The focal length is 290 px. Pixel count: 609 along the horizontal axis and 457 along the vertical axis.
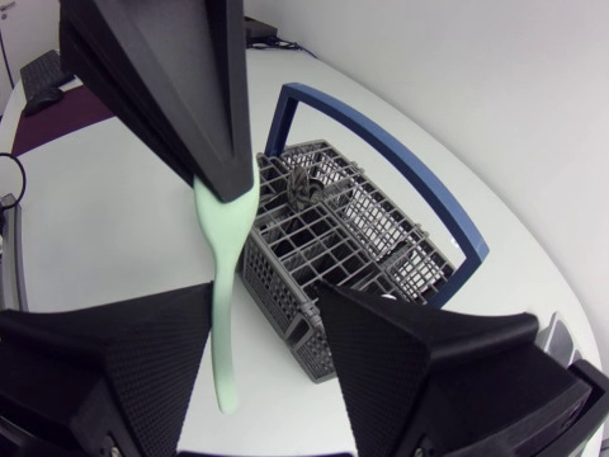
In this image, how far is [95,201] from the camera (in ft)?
1.14

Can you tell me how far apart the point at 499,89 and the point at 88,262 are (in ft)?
2.69

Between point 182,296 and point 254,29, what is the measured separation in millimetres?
1010

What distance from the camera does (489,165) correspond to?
0.59 m

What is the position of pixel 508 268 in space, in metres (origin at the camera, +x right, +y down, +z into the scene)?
(0.391, 0.080, 0.448)

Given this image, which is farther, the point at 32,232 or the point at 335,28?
the point at 335,28

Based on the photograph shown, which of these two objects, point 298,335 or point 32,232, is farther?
point 32,232

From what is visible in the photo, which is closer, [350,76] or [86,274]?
[86,274]

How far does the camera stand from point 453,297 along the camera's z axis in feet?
1.26

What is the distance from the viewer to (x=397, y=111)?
2.330 feet

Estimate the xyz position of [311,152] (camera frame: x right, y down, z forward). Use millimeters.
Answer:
(8, -82, 309)

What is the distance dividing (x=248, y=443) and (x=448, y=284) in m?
0.23

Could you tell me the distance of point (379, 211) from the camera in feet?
0.92

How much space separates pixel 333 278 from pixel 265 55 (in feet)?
2.68

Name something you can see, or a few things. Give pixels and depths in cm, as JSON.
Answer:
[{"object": "pale green utensil", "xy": [222, 331], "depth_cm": 9.8}]

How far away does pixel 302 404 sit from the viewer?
0.26 meters

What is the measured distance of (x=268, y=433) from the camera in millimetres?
236

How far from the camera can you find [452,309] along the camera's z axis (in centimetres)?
37.1
